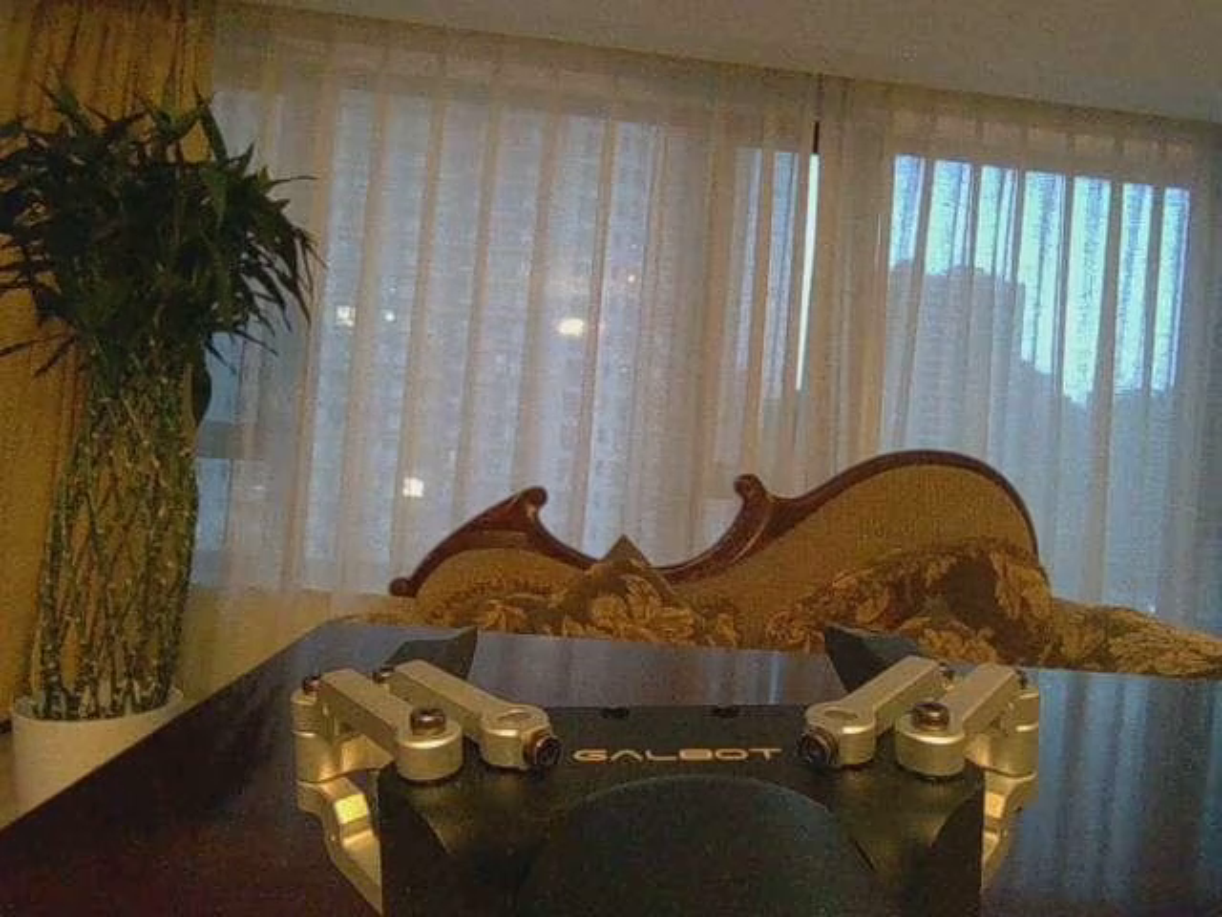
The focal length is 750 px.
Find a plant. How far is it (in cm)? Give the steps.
Pixel: (146, 249)
Endpoints: (157, 106), (157, 703)
Span in the image = 703 - 106 = 597 px
Actual span ≈ 133.7 cm
Distance = focal length × actual span / span in the image = 750 × 133.7 / 597 = 168.0 cm
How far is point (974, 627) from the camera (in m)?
1.657
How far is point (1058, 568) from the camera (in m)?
2.625
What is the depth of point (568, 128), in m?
2.483
